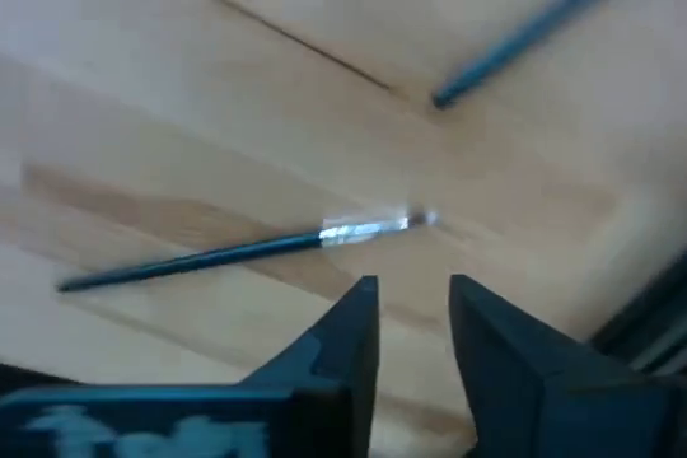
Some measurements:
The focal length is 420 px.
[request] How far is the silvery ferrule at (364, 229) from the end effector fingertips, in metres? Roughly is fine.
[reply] 0.05 m
